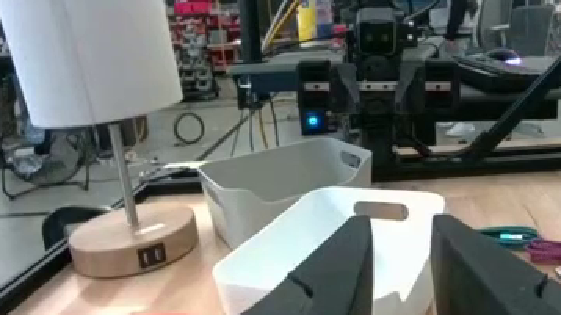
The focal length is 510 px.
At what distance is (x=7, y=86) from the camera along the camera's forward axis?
3624mm

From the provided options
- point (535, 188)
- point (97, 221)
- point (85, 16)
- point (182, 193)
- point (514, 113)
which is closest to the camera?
point (85, 16)

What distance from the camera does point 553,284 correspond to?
6.8 centimetres

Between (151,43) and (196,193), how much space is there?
242mm

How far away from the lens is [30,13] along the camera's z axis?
0.485 meters

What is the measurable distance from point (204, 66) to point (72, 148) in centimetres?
129.1

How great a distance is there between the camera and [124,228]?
1.843ft

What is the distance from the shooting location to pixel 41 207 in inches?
121.45

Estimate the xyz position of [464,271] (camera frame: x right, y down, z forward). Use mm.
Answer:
(29, 18, 78)

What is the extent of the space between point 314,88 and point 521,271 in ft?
1.759

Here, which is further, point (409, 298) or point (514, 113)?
point (514, 113)

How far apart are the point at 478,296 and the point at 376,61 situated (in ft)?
1.676

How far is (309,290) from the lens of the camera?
0.071 m

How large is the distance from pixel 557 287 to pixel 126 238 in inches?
20.21

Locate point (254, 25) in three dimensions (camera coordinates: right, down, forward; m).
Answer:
(-0.051, -0.280, 1.091)

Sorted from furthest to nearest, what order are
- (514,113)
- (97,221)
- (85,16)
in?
1. (514,113)
2. (97,221)
3. (85,16)

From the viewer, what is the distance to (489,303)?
6.7 centimetres

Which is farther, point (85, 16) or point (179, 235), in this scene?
point (179, 235)

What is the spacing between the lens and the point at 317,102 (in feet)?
1.993

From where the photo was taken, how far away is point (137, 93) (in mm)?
526

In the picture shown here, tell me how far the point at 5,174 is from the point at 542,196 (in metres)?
3.855

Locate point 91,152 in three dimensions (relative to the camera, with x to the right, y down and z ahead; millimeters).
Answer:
(-1357, -38, 3939)

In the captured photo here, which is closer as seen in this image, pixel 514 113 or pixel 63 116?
pixel 63 116
